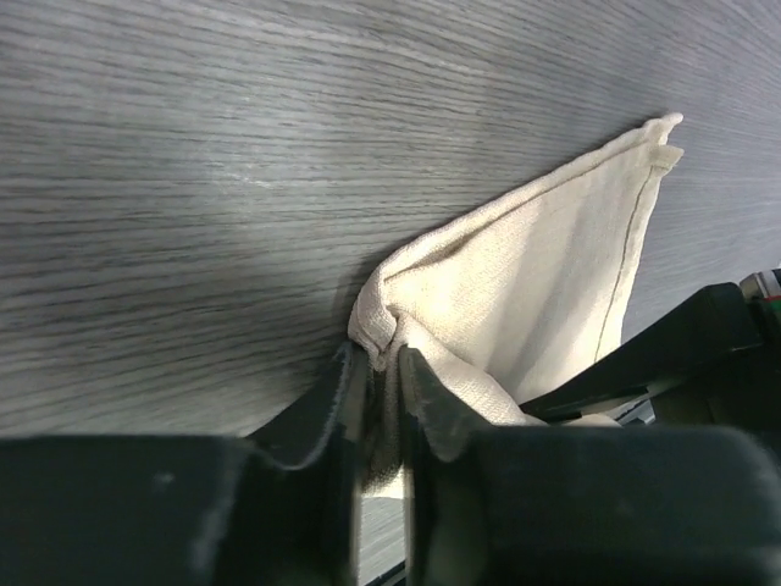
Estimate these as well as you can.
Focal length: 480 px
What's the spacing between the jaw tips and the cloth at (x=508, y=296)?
Straight-line range from the fingertips to the cloth at (x=508, y=296): 6.9cm.
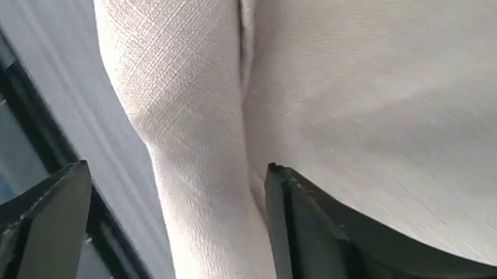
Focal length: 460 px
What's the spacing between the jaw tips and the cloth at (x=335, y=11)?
Straight-line range from the fingertips to the cloth at (x=335, y=11): 7.0cm.
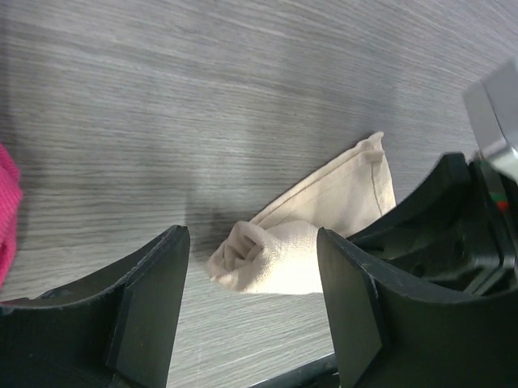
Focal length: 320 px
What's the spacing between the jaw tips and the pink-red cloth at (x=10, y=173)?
Straight-line range from the fingertips to the pink-red cloth at (x=10, y=173): 10.4cm.
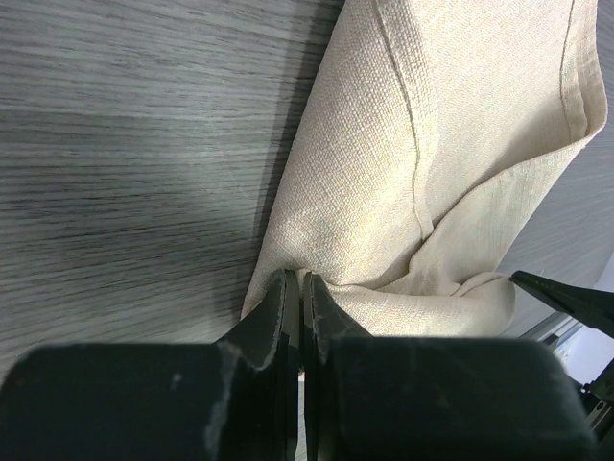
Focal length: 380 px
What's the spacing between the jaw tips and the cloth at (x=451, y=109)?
Straight-line range from the fingertips to the cloth at (x=451, y=109): 11.0cm.
